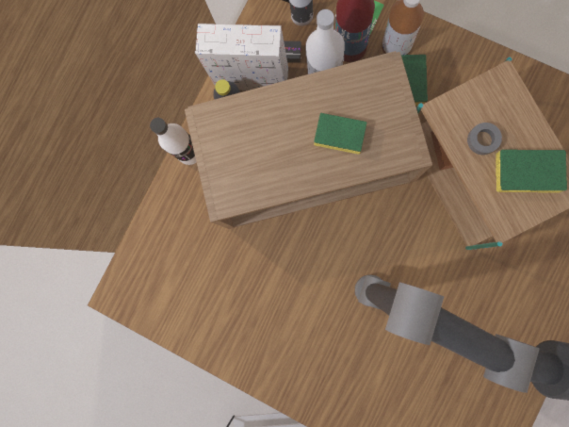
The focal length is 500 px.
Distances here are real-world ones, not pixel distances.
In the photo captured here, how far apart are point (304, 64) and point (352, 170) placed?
36.2 centimetres

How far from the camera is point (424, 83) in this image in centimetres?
113.5

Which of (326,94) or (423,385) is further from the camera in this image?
(423,385)

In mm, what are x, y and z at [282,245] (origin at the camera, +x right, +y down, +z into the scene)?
(-5, 73, 1155)

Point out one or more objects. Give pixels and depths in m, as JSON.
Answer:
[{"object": "box", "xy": [242, 54], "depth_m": 0.993}, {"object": "sponge", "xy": [340, 133], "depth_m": 0.949}, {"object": "bottle", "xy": [403, 24], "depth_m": 1.020}]

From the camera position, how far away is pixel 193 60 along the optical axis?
1938 millimetres

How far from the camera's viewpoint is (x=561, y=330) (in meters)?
1.089

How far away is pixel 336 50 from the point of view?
97.9cm

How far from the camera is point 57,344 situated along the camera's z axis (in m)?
2.078

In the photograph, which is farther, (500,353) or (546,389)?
(546,389)

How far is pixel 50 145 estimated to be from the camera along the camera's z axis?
1.352m

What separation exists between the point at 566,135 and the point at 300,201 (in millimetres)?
615

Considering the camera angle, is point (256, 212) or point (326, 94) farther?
point (256, 212)

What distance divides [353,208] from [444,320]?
59.9 cm

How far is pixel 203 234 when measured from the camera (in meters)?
1.172

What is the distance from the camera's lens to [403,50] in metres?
1.130

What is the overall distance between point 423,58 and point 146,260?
2.574 feet

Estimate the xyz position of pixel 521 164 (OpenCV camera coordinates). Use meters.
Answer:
(0.422, -0.087, 0.899)
